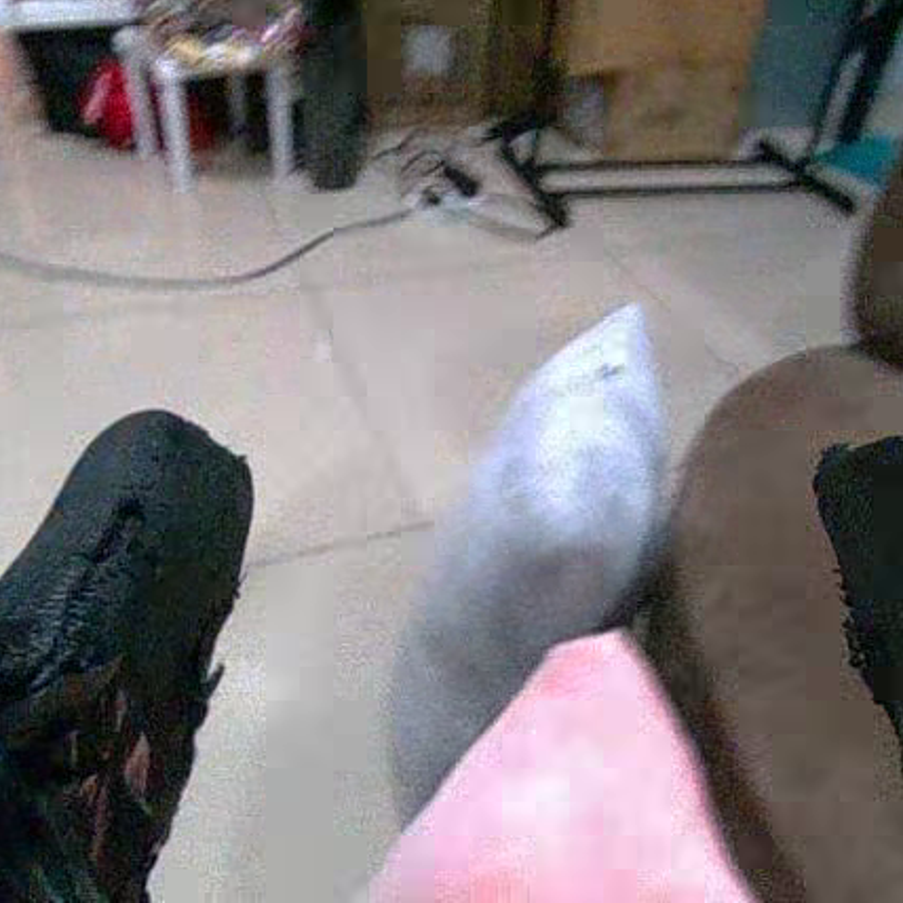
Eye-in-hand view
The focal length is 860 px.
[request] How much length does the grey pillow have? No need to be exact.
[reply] 401 mm.
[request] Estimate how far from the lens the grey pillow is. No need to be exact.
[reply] 481 mm.
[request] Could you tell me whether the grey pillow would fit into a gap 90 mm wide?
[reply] Nope.
